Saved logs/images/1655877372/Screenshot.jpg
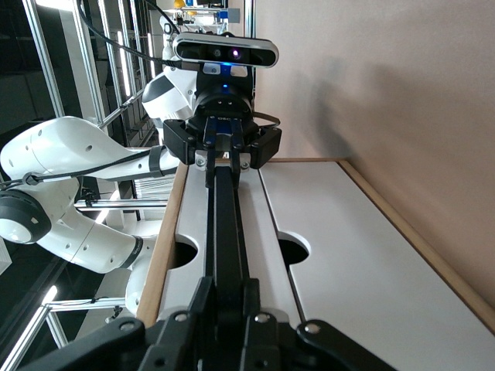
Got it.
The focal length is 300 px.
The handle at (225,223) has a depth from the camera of 19.2 centimeters.
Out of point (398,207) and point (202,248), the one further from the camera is point (398,207).
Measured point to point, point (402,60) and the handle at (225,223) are 20.3 centimeters apart.
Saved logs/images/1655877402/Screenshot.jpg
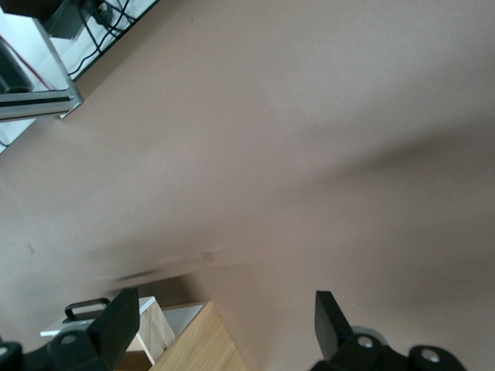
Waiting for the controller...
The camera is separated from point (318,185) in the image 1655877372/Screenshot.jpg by 30.5 centimeters.
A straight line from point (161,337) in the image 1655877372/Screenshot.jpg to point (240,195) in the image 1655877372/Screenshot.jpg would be 18.4 centimeters long.
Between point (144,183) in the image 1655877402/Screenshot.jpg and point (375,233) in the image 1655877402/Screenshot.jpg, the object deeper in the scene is point (144,183) in the image 1655877402/Screenshot.jpg.
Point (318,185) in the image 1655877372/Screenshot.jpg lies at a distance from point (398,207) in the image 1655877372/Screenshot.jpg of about 7.7 centimeters.
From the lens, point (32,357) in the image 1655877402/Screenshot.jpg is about 10.3 centimeters away.
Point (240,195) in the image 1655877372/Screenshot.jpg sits 28.3 centimeters from the camera.
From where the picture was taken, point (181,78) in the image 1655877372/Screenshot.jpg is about 43.3 centimeters away.
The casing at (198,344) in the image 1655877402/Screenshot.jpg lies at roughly 61.5 centimeters from the camera.
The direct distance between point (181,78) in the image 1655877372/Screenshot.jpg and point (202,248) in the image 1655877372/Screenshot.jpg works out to 30.5 centimeters.
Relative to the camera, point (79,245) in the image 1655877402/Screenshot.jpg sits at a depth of 83.4 centimeters.
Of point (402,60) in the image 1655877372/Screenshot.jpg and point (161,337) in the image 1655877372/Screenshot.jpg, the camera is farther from point (402,60) in the image 1655877372/Screenshot.jpg.
